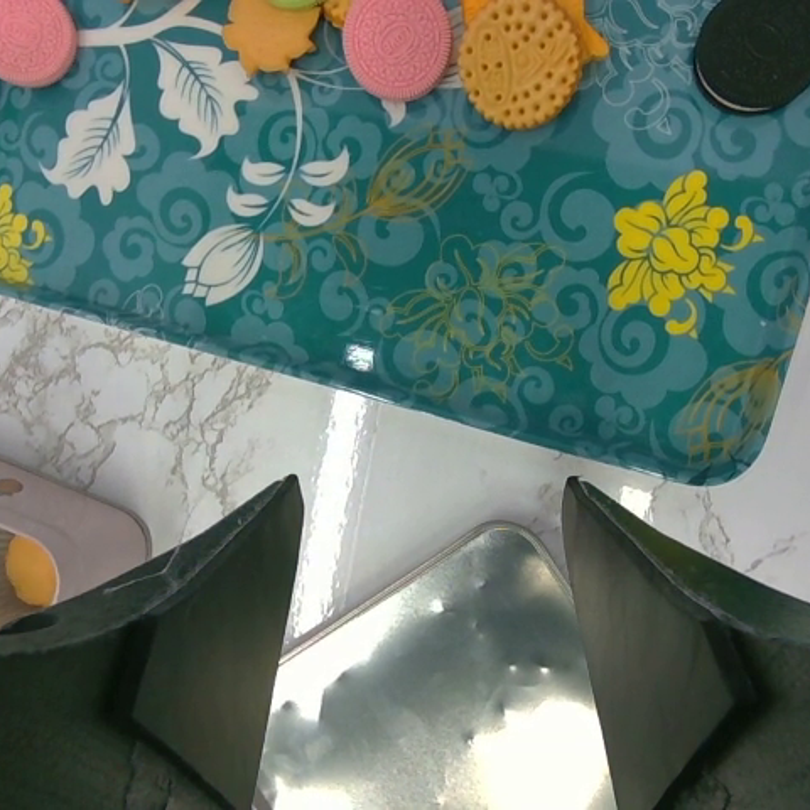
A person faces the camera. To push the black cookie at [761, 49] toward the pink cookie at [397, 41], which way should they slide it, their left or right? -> Right
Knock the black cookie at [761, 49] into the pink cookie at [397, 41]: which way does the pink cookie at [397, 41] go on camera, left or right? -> Left
